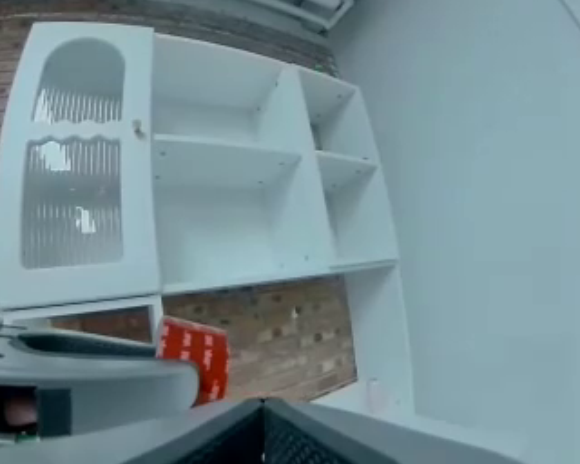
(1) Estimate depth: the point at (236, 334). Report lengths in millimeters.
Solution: 811
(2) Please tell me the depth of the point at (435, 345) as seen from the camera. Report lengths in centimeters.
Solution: 97.0
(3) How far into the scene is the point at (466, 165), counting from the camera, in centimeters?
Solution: 90.1
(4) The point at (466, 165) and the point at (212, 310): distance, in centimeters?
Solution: 100.3
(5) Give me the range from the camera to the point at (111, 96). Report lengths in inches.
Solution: 19.2
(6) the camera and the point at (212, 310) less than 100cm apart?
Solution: yes
